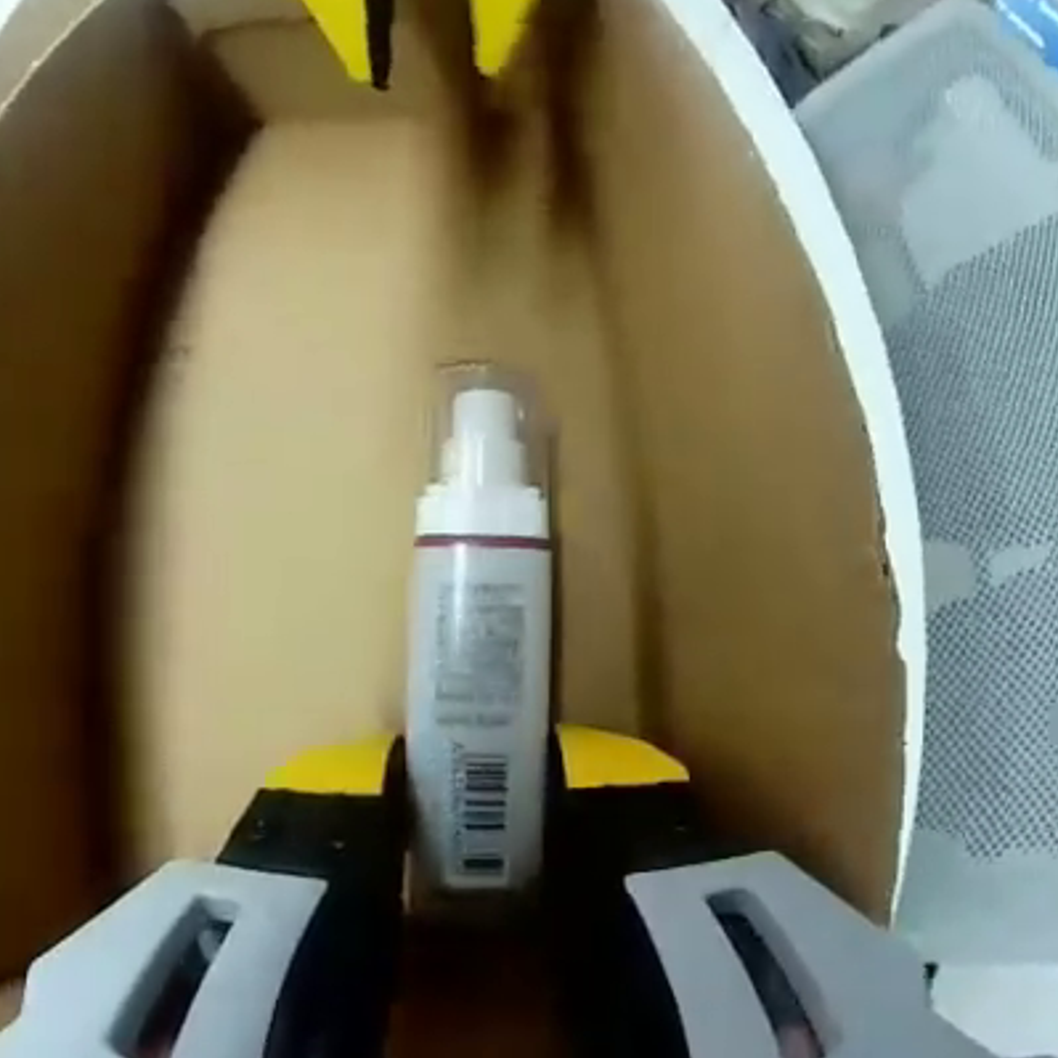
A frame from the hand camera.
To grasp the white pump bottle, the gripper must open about 28 millimeters.
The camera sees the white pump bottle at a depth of 101 millimeters.
